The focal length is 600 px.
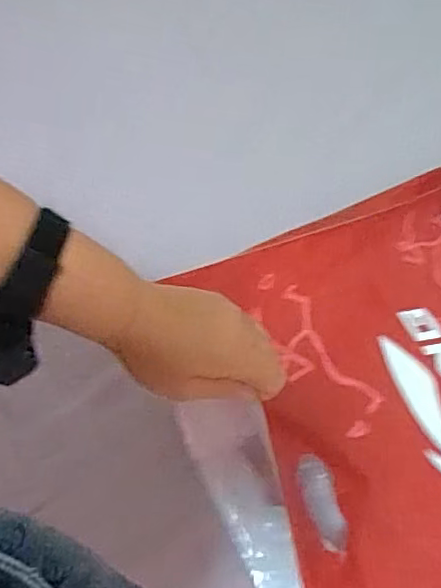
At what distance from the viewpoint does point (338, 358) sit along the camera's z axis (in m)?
0.543

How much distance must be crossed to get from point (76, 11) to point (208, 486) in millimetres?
778

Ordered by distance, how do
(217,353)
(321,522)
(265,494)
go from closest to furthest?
1. (217,353)
2. (321,522)
3. (265,494)

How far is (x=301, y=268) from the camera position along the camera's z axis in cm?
55.5

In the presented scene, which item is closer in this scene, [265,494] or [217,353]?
[217,353]

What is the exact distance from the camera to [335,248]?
574mm

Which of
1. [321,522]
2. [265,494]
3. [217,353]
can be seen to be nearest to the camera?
[217,353]

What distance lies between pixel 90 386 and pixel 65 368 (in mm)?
30

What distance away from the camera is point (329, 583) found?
43.8 centimetres

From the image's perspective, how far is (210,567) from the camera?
53.5 centimetres

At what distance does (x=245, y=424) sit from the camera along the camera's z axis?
0.558 metres

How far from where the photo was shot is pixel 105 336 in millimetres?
390

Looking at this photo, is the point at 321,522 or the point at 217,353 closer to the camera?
the point at 217,353

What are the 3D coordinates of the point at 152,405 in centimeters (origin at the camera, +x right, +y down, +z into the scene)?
(-5.7, 10.0, 56.7)

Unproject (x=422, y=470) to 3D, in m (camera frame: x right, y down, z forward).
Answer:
(0.176, 0.153, 0.508)

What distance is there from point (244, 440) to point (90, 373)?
0.515 feet

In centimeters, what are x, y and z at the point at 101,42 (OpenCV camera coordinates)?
(-18.8, -41.1, 99.6)

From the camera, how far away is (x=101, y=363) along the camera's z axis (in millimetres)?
591

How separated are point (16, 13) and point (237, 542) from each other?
0.844 meters

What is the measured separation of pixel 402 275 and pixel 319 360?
144 millimetres

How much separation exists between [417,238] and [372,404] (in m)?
0.199

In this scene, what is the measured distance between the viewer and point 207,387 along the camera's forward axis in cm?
41.2
